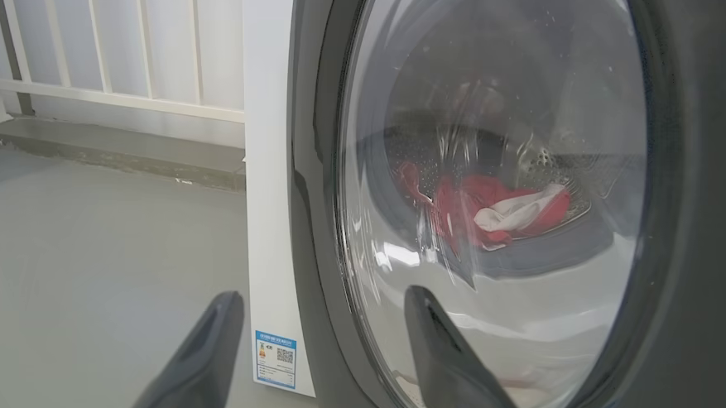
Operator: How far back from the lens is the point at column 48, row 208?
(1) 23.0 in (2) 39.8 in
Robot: (2) 39.8 in
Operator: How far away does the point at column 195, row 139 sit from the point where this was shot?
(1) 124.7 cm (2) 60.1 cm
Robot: (1) 124.7 cm
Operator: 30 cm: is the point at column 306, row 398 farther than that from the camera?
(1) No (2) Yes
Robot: (2) Yes
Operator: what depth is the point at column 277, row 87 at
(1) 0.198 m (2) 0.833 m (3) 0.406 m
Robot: (3) 0.406 m
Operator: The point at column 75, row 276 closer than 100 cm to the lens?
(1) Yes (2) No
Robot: (1) Yes
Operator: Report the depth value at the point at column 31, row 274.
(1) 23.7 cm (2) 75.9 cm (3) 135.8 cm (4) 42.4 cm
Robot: (2) 75.9 cm
